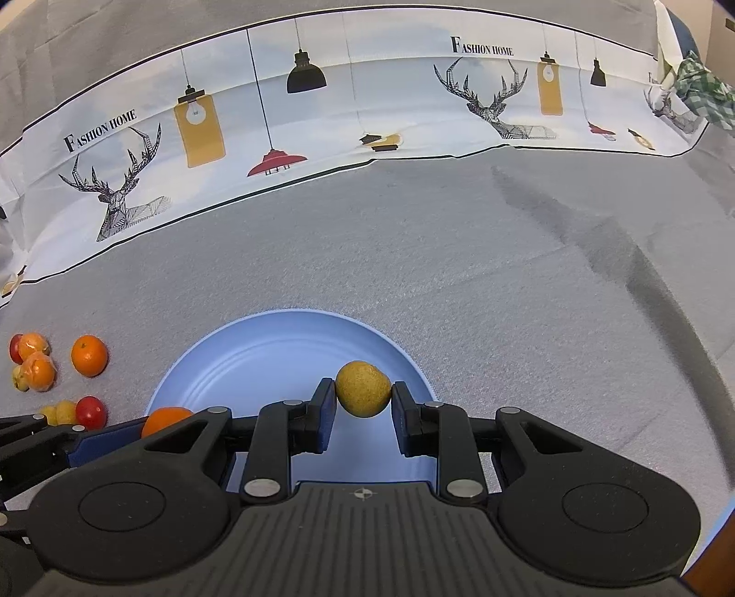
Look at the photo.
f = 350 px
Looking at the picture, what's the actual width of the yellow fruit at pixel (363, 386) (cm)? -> 2.5cm
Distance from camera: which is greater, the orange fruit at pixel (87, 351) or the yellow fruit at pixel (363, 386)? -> The orange fruit
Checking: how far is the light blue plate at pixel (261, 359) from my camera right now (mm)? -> 245mm
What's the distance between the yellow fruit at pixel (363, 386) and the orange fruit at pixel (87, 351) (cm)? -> 26.9cm
